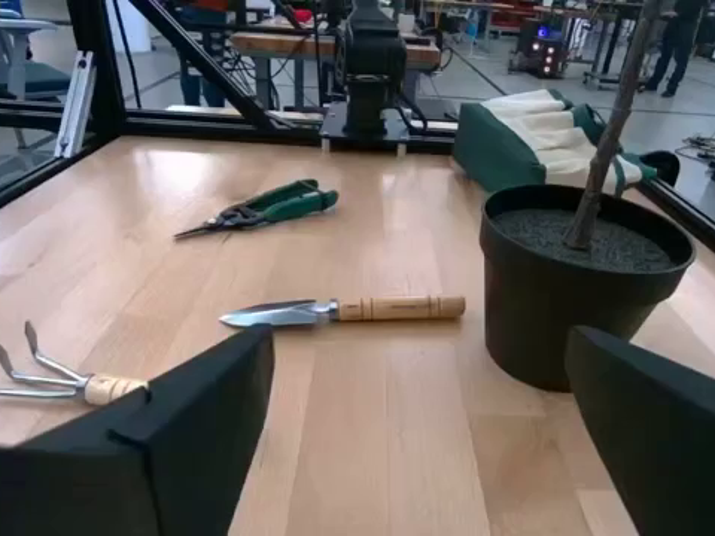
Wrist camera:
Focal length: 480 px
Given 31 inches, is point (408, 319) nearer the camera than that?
Yep
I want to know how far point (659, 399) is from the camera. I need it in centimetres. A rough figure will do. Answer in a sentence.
In this image, the depth of point (659, 399) is roughly 7 centimetres.
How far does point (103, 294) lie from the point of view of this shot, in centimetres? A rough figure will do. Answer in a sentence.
Point (103, 294) appears at a camera distance of 36 centimetres.
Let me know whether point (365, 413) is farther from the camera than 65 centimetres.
Nope
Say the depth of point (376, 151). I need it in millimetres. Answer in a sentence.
The camera sees point (376, 151) at a depth of 668 millimetres.
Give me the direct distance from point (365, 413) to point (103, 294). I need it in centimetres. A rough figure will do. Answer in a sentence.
The vector from point (365, 413) to point (103, 294) has a length of 22 centimetres.
